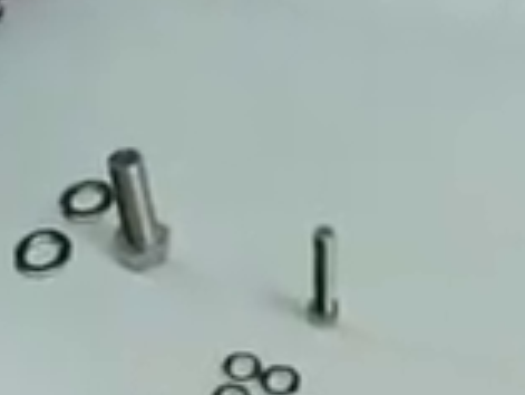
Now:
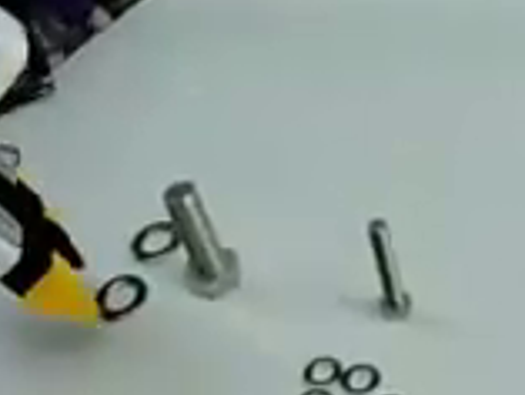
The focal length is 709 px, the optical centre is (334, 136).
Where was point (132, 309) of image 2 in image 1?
[52, 267]
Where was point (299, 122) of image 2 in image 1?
[248, 102]
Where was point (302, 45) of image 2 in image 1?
[261, 23]
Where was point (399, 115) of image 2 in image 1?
[350, 115]
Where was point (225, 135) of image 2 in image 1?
[171, 101]
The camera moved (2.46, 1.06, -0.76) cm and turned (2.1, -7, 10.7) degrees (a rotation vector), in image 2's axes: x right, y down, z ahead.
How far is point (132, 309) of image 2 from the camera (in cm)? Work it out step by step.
In image 1: (52, 267)
Lens distortion: too large to triangulate
Depth ≈ 39.7 cm
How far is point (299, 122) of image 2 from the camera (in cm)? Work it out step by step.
In image 1: (248, 102)
Lens distortion: small
Corrected for the turn = (248, 102) rotated by (-2.1, 7, -10.7) degrees = (332, 136)
Parallax in x = 332 − 299 = 33 px
Pixels from centre = 332 − 334 = -2 px
Depth = (focal length × move right − pixels from centre × move ahead) / parallax = (709 × 2.46 − (-2) × (-0.76)) / 33 = (1744.14 − 1.52) / 33 = 1742.62 / 33 = 52.8 cm
